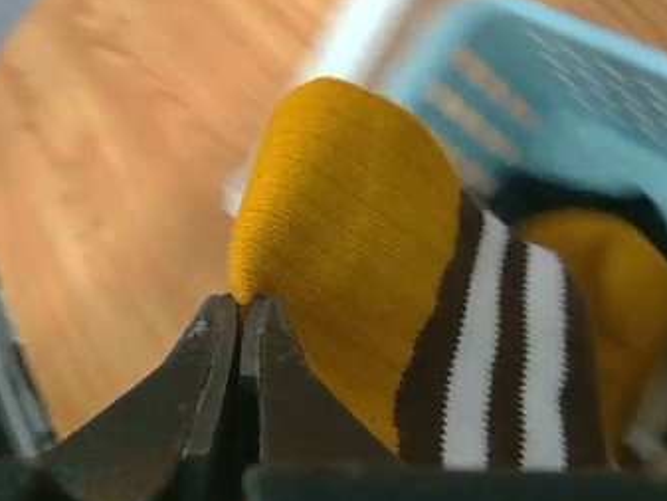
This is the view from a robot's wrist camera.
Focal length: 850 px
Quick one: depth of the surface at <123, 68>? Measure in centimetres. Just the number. 52.4
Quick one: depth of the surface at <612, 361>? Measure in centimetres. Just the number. 25.3
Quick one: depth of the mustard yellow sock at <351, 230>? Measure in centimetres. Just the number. 15.8
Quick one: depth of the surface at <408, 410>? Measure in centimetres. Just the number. 16.1
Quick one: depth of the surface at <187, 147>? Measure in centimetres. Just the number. 46.9
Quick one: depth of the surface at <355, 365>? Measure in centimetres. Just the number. 15.6
